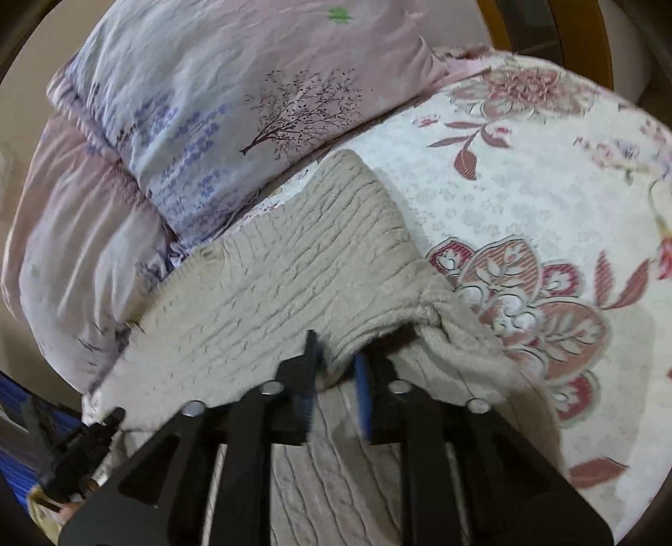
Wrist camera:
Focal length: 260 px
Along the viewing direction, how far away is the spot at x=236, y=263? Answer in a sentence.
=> Looking through the camera, the spot at x=236, y=263 is about 8.6 in away.
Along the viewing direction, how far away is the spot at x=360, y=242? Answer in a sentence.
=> Looking through the camera, the spot at x=360, y=242 is about 5.4 in away.
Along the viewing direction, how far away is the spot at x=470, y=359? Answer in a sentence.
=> Looking through the camera, the spot at x=470, y=359 is about 3.4 in away.
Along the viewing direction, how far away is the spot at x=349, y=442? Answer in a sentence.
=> Looking through the camera, the spot at x=349, y=442 is about 3.9 in away.
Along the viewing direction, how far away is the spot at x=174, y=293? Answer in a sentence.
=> Looking through the camera, the spot at x=174, y=293 is about 10.4 in away.
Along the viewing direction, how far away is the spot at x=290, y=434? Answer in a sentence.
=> Looking through the camera, the spot at x=290, y=434 is about 2.4 in away.
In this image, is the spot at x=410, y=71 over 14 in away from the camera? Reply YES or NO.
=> NO
